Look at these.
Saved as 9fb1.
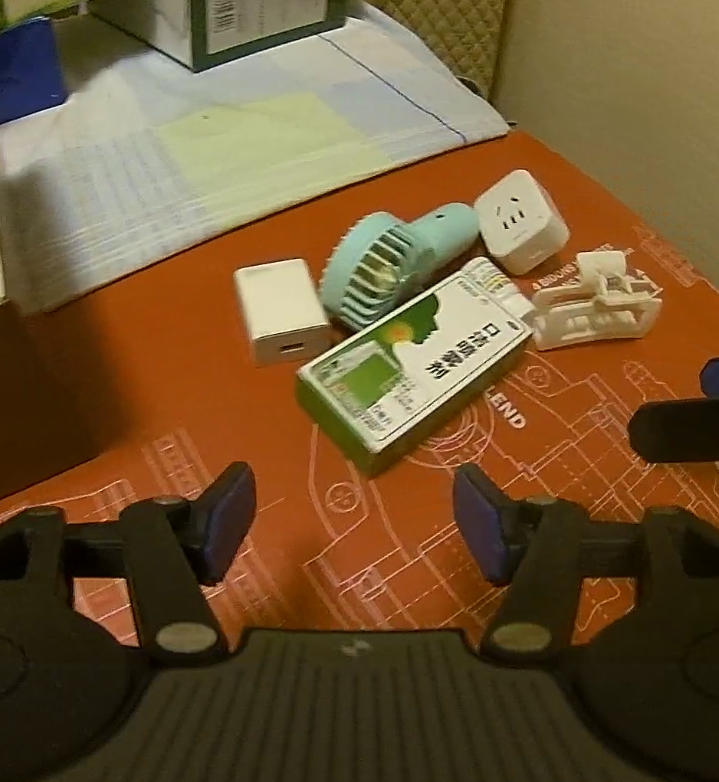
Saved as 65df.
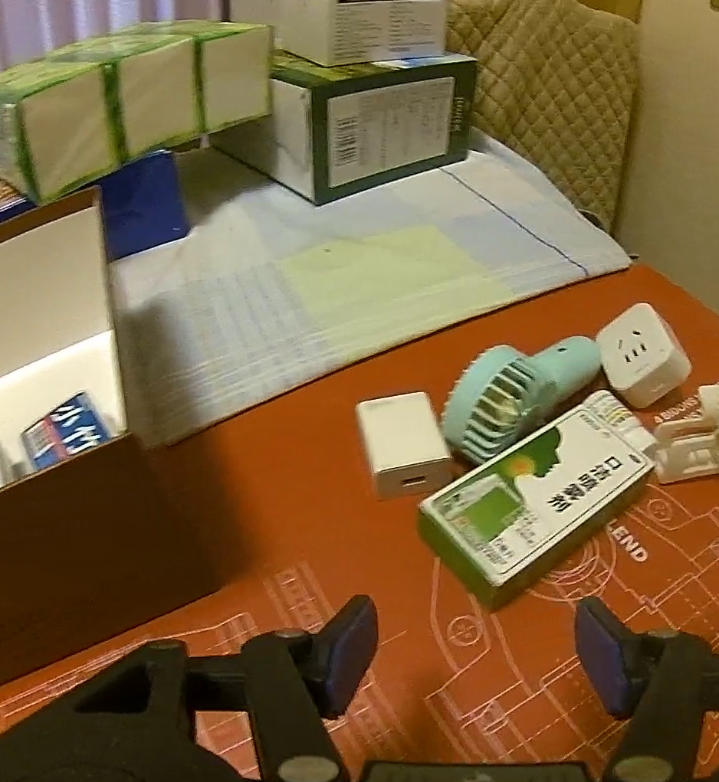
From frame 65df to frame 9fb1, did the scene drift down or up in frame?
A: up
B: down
A: up
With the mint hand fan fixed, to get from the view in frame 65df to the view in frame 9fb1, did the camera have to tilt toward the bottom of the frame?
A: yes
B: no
A: yes
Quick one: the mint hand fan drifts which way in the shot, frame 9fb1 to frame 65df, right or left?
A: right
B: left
A: right
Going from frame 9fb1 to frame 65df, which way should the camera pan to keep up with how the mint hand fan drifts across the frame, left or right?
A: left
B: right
B: right
